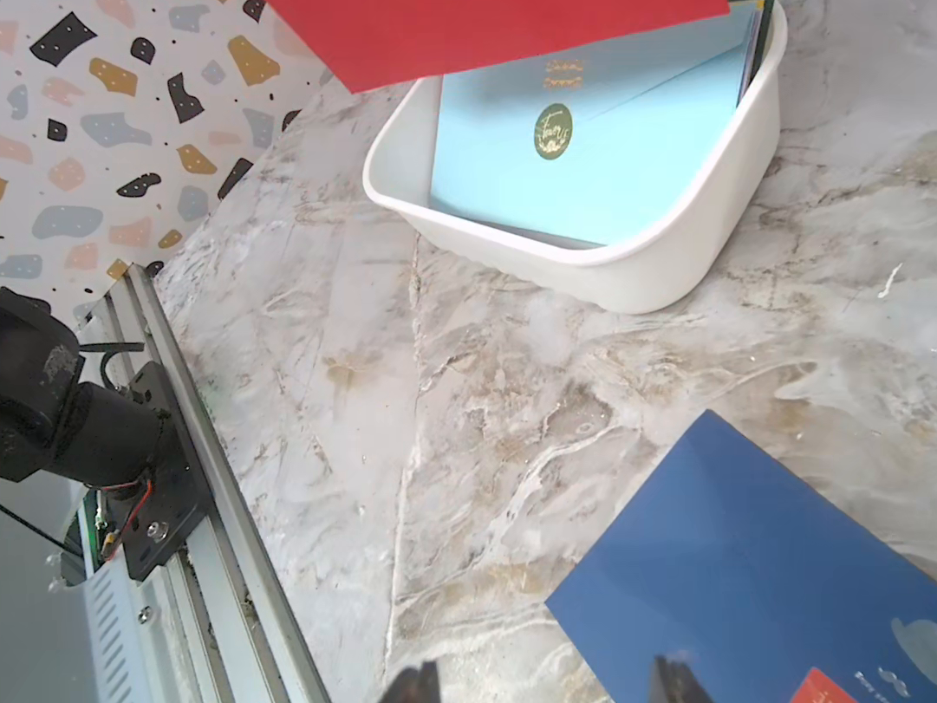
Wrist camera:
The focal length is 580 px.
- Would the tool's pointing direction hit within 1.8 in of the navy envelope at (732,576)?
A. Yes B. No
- B.
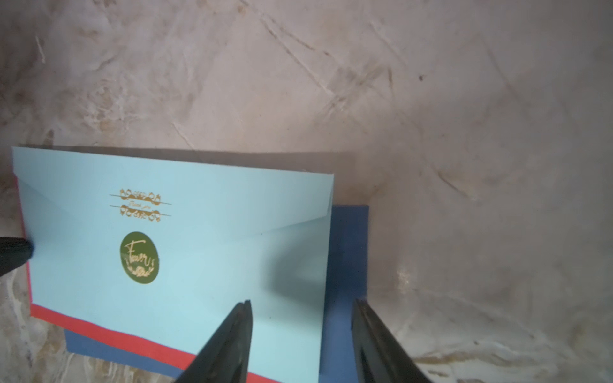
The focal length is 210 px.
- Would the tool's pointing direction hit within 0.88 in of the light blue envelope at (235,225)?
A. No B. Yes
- A.
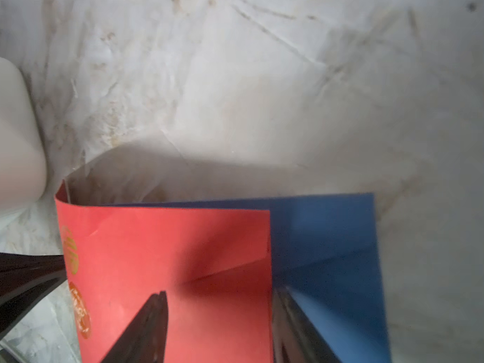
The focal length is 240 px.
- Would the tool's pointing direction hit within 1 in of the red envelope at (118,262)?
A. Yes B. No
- B.
